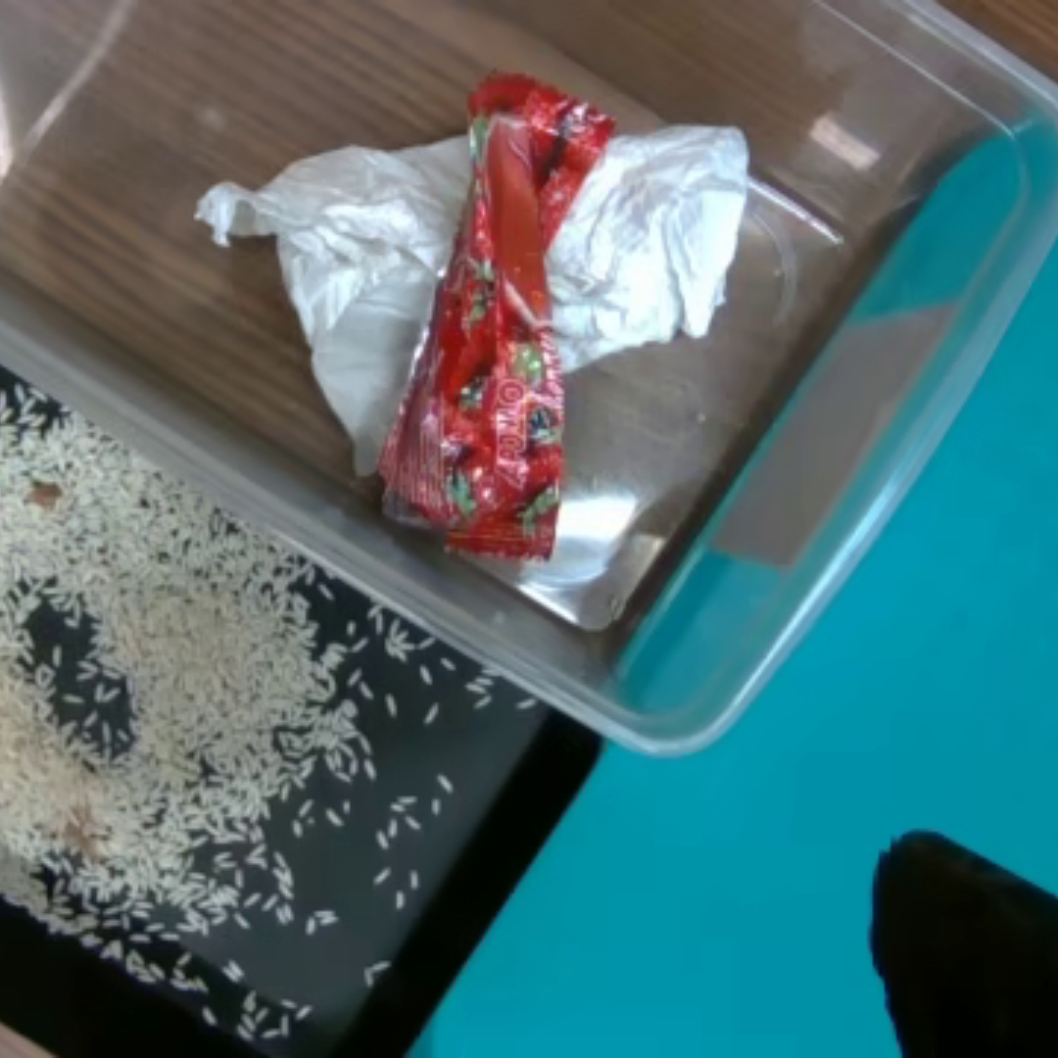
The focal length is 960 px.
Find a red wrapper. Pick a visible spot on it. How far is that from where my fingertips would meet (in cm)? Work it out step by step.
Where the fingertips would meet: at (415, 871), depth ≈ 9.5 cm
Red wrapper: at (474, 442), depth ≈ 26.8 cm
Ahead = object depth - fingertip depth = 26.8 - 9.5 = 17.3 cm
Right of the fingertips ≈ 1.5 cm
Down from the fingertips ≈ -5.9 cm
Distance = sqrt(ahead^2 + right^2 + down^2) = sqrt(17.3^2 + 1.5^2 + (-5.9)^2) = 18.3 cm
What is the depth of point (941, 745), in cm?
32.3
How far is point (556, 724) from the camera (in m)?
0.321
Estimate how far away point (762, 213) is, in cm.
31.4
